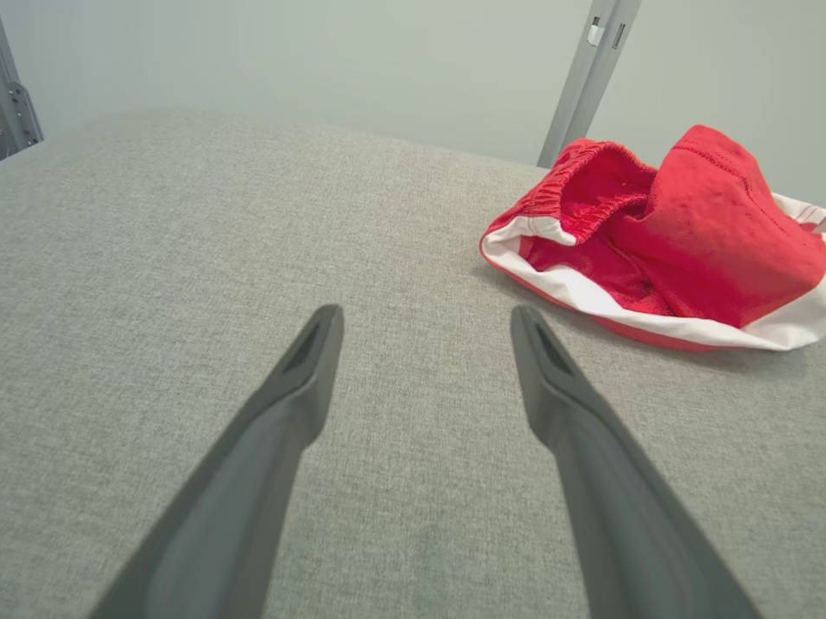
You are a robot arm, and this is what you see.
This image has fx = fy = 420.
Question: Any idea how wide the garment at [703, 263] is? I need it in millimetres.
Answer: about 116 millimetres

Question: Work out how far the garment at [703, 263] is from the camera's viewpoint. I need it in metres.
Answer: about 0.222 metres

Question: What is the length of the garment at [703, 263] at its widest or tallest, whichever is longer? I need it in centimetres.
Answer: about 16.6 centimetres

